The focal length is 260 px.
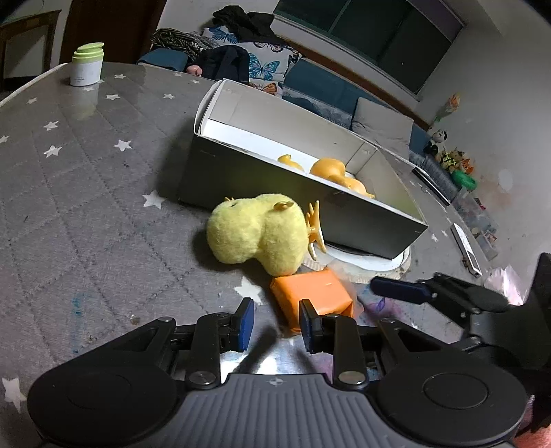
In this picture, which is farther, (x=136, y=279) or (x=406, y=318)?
(x=406, y=318)

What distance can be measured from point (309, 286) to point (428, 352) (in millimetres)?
133

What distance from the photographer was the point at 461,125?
191.4 cm

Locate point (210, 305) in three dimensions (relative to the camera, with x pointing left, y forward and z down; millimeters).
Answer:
(47, 174, 45)

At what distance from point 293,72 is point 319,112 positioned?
369 mm

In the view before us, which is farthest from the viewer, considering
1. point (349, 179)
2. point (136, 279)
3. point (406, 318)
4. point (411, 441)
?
point (349, 179)

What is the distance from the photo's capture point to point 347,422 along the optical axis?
1.69 inches

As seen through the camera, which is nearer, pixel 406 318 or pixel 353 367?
pixel 353 367

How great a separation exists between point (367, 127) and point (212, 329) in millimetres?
2145

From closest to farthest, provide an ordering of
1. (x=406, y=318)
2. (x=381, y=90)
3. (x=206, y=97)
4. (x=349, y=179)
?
(x=206, y=97), (x=406, y=318), (x=349, y=179), (x=381, y=90)

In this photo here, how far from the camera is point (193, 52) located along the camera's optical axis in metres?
1.067

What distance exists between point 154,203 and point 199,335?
16.1 cm

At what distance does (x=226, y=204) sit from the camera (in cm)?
18.7

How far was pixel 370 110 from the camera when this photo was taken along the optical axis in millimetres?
1792

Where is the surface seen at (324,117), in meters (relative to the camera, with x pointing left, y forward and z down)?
(-0.376, 1.834, -0.992)

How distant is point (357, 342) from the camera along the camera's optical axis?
0.083 meters

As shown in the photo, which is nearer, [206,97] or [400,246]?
[206,97]

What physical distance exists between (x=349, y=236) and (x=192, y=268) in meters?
0.169

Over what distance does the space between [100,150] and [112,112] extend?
10.4 cm

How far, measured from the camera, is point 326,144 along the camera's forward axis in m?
0.386

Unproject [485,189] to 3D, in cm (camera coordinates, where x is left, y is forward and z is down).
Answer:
(-187.5, 170.1, -47.7)

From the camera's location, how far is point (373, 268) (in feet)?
0.948

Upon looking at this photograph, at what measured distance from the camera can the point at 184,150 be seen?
276 millimetres
